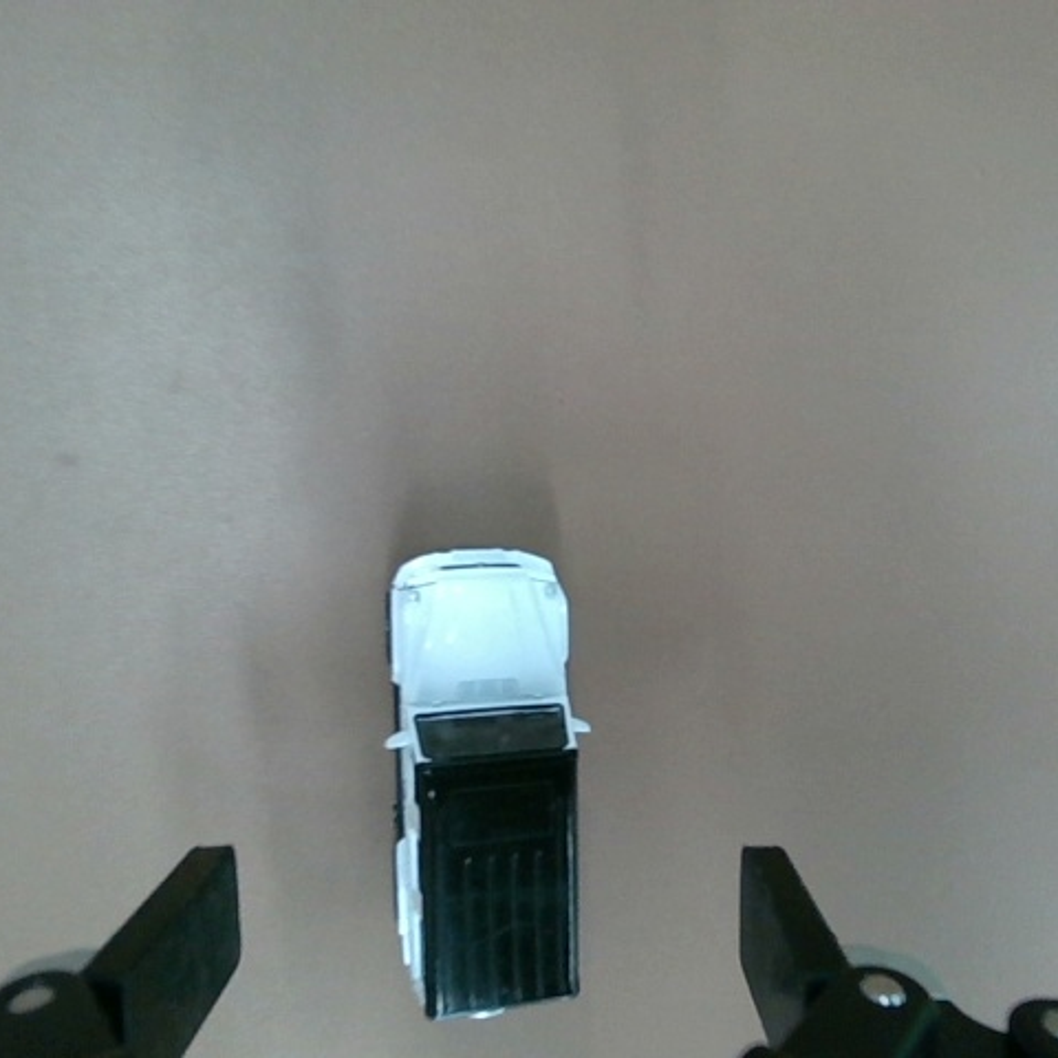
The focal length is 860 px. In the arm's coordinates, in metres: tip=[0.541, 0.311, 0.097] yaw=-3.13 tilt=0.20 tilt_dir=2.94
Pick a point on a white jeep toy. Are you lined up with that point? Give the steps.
White jeep toy: pixel (486, 726)
Where the gripper would land: (464, 766)
Gap right in the image ≈ 0.007 m
Gap up in the image ≈ 0.007 m
Image right, in the arm's axes = (cos(yaw), sin(yaw)) = (cos(-3.13), sin(-3.13)) = (-1.000, -0.012)
Image up, in the arm's axes = (-sin(yaw), cos(yaw)) = (0.012, -1.000)
Move = gap right × image right + gap up × image up = 0.007 × (-1.000, -0.012) + 0.007 × (0.012, -1.000) = (-0.007, -0.007) m
Target = tip + move = (0.541, 0.311) + (-0.007, -0.007) = (0.534, 0.304) m
Distance to move = √((-0.007)² + (-0.007)²) = 0.010 m
Lined up (within 0.02 m)? 0.010 < 0.02, so yes
